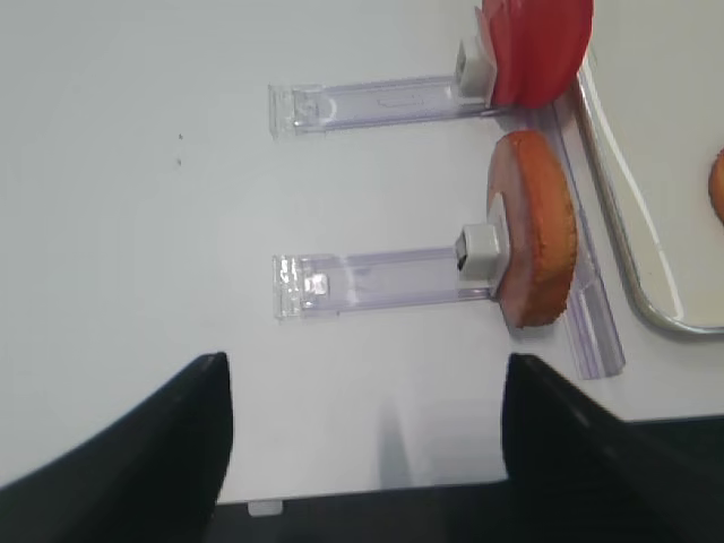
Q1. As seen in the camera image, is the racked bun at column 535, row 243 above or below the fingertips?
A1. above

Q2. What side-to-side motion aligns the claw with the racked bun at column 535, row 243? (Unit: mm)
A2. 73 mm right

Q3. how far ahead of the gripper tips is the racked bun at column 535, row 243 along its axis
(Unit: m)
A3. 0.115 m

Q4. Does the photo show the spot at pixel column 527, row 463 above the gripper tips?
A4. no

